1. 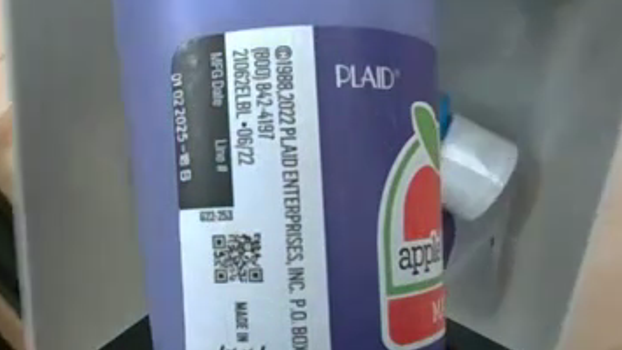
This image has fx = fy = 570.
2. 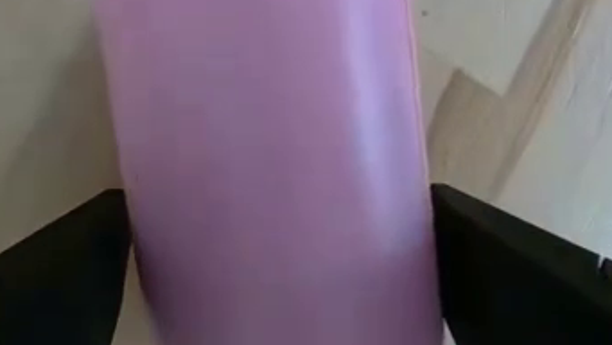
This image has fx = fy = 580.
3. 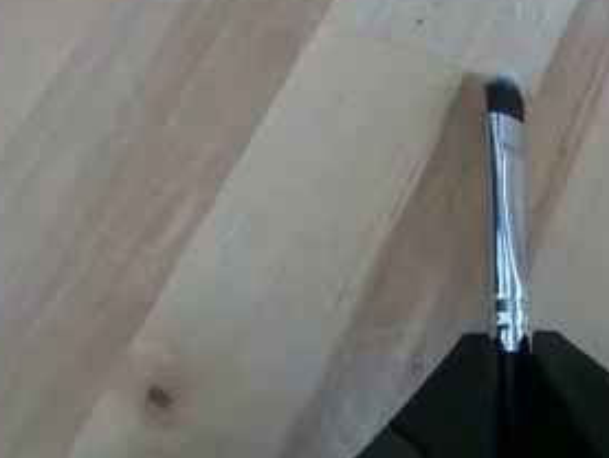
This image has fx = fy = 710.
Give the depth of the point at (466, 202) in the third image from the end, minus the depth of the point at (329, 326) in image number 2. 9.1 centimeters.
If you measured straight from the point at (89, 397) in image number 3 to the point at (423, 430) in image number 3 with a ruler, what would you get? 7.2 centimeters.
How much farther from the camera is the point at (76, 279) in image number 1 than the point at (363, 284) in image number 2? 5.4 centimeters.
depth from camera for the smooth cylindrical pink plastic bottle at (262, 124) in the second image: 8.4 centimeters.
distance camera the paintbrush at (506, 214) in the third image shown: 11.3 centimeters.
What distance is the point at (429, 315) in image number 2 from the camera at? 10.2 centimeters.
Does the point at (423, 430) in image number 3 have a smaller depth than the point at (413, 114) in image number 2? Yep.
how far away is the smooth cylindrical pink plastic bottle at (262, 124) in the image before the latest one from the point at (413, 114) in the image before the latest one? 2.7 centimeters.
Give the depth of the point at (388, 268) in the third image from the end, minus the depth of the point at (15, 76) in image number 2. -4.4 centimeters.
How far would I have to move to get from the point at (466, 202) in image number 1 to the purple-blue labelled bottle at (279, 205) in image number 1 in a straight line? 12.8 centimeters.
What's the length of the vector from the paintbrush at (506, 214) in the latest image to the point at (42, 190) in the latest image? 8.5 centimeters.
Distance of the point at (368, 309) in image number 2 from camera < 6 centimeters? Nope.
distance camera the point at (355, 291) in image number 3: 11.9 centimeters.
